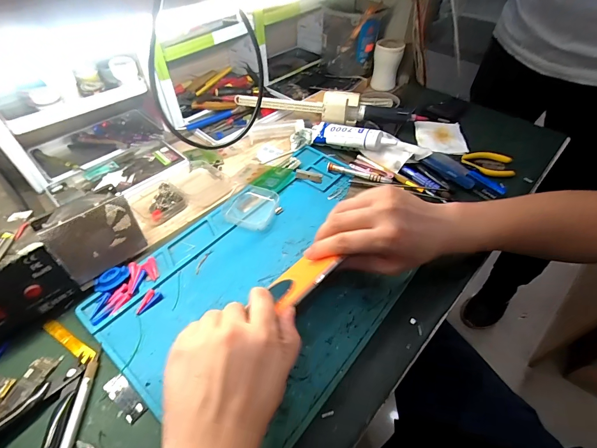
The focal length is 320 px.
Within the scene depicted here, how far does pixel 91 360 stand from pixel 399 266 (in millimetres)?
303

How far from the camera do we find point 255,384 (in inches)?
8.41

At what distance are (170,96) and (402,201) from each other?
410 millimetres

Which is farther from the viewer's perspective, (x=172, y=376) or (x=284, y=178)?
(x=284, y=178)

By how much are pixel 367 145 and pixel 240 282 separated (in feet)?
0.89

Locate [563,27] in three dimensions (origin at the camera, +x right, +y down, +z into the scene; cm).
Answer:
(53.2, -39.3, 64.6)

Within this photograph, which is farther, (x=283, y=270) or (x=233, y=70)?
(x=233, y=70)

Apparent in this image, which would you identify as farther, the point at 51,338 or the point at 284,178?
the point at 284,178

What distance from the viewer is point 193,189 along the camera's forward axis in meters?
0.45

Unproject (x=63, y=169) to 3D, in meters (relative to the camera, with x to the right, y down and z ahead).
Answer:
(-0.335, -0.077, 0.461)

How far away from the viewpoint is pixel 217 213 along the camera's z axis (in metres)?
0.42

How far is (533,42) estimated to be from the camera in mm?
645

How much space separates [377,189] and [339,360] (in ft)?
0.56

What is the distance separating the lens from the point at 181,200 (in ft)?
1.42

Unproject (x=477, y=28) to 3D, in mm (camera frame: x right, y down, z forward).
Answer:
(558, -610, 1005)

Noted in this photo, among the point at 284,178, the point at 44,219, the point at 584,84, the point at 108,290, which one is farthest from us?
the point at 584,84

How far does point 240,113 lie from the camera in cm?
57.8

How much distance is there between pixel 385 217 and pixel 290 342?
13.7 cm

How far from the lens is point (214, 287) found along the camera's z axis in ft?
1.14

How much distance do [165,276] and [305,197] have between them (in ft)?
0.66

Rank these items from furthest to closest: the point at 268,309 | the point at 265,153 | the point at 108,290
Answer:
the point at 265,153 → the point at 108,290 → the point at 268,309

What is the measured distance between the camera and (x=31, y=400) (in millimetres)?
273

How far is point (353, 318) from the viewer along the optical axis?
326 mm
